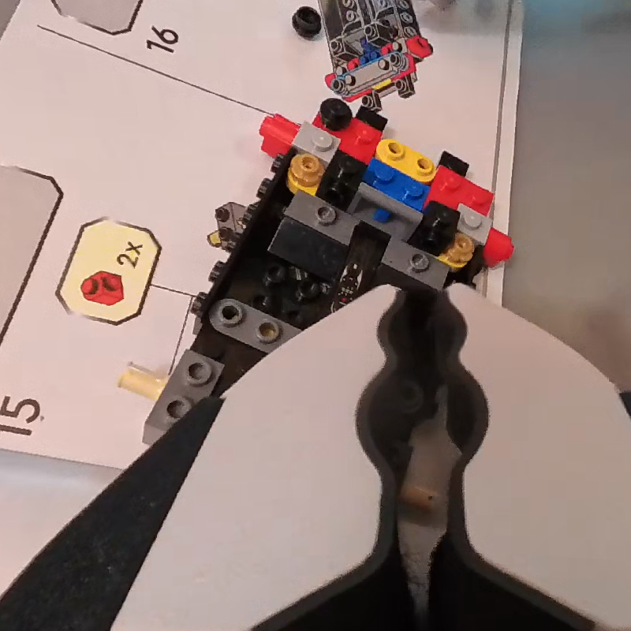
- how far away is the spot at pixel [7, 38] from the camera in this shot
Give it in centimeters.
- 15.8 cm
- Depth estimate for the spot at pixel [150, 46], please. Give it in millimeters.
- 166 mm
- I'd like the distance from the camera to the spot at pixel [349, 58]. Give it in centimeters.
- 18.0 cm
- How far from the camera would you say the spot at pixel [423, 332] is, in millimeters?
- 149 mm
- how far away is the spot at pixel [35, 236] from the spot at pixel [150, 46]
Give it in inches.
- 2.2 in
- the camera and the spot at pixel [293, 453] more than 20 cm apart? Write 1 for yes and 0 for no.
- 0
